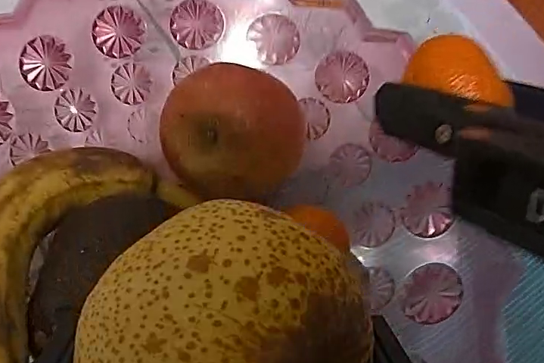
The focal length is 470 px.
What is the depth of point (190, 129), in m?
0.202
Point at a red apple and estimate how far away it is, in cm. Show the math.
Pixel: (230, 120)
Endpoints: (159, 129), (305, 132)
Apparent span = sqrt((305 - 159)^2 + (132 - 129)^2) = 146 px
Actual span ≈ 6.6 cm
Depth = focal length * actual span / apparent span = 470 * 6.6 / 146 = 21.2 cm
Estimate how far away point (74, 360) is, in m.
0.087
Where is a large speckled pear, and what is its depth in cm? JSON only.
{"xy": [222, 362], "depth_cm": 7.2}
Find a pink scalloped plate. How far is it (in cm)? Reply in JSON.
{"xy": [88, 58], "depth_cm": 23.3}
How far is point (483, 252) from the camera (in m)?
0.178
